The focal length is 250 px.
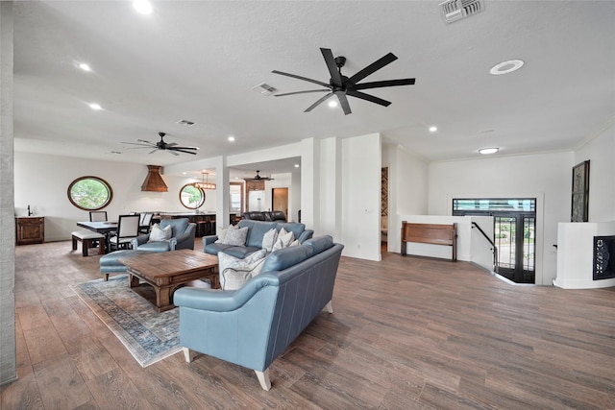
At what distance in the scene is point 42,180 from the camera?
809cm

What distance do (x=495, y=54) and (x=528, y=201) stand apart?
700 centimetres

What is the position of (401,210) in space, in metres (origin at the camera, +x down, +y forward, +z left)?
(0.16, 7.04, -2.64)

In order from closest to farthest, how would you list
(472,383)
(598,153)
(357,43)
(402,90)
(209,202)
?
(472,383) < (357,43) < (402,90) < (598,153) < (209,202)

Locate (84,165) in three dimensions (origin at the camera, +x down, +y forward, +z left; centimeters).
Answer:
(-139, 886, 791)

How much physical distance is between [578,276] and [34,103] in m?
8.99

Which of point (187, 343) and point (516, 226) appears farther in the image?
point (516, 226)

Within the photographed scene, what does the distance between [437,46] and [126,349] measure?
4.04 metres

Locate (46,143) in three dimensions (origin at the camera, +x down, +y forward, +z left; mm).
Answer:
(-1628, 6625, 6906)

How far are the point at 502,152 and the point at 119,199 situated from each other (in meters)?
13.2

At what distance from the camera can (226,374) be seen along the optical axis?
194cm

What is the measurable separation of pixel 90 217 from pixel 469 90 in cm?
994

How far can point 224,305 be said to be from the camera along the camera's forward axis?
71.2 inches

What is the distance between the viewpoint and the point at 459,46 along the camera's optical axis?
241cm

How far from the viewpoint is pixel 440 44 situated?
2393 mm

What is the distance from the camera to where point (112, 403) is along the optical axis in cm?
164

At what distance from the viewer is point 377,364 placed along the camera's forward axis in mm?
2072

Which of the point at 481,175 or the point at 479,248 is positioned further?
the point at 481,175

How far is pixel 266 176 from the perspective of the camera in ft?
37.6

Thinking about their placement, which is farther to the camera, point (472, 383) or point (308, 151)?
point (308, 151)

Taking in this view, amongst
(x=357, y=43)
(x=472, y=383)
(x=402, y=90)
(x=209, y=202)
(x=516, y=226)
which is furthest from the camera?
(x=209, y=202)

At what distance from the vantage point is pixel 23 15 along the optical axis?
2055 mm

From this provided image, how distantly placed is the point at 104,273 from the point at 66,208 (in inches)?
264
